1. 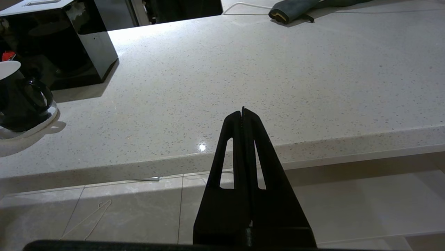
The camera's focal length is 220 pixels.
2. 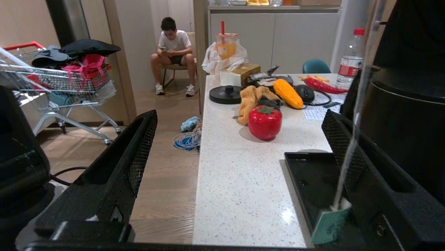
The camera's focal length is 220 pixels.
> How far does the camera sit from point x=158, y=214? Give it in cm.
140.3
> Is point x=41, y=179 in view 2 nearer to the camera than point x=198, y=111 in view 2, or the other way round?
point x=41, y=179 in view 2
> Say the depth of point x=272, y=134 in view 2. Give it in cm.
51.4
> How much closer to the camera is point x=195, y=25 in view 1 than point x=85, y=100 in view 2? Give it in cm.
114.6
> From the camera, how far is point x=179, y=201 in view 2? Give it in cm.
149.5
